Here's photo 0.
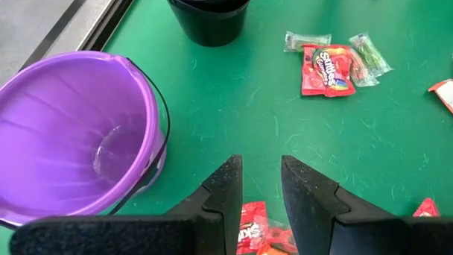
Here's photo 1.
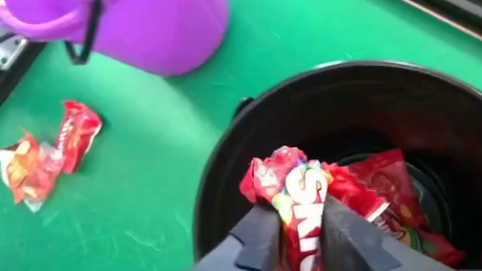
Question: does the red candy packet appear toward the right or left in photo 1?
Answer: Left.

